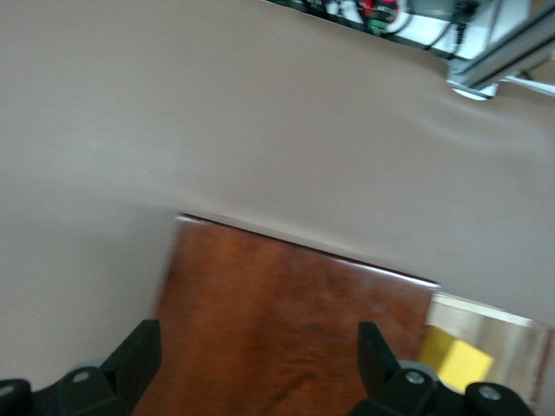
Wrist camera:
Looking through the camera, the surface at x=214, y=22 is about 53.2cm away.
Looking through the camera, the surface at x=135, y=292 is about 51.6cm away.
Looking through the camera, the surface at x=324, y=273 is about 31.9cm away.
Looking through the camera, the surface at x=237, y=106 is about 53.1cm away.
